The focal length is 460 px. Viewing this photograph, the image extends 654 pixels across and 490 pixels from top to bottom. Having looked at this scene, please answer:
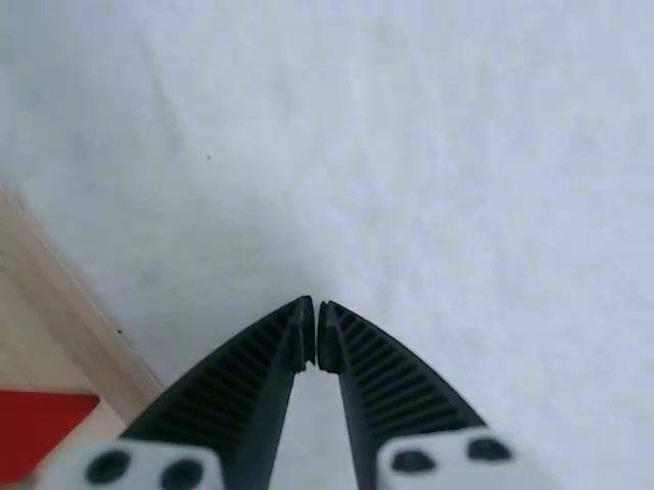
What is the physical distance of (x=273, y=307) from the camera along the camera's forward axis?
0.122 meters

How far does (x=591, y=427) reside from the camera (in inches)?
5.14

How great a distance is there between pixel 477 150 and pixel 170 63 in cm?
7.3

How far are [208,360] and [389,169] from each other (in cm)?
5.9

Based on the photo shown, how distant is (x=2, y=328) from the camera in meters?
0.122

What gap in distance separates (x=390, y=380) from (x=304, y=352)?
0.093 ft

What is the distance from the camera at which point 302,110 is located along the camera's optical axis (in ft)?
0.351

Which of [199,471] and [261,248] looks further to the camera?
[261,248]

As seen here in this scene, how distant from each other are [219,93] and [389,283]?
0.062 meters

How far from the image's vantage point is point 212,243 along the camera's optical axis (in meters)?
0.118

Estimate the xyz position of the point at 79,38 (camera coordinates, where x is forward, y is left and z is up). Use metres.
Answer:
(0.105, 0.059, 0.047)

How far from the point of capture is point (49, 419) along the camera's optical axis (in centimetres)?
12.7

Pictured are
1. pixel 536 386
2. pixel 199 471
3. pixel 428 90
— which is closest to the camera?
pixel 199 471

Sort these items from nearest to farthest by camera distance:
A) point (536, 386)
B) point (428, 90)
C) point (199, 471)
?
1. point (199, 471)
2. point (428, 90)
3. point (536, 386)

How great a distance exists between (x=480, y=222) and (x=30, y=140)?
11.2 centimetres

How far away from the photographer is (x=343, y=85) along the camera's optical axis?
10.5cm

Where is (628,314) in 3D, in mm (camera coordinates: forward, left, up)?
(119, -75, -18)

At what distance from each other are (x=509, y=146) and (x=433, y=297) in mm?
42

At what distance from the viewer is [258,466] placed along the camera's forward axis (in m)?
0.089

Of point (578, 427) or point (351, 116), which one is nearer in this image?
point (351, 116)

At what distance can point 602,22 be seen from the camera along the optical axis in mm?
101

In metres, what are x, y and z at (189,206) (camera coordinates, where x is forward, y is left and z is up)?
(0.115, 0.037, 0.010)

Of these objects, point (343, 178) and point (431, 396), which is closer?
point (431, 396)
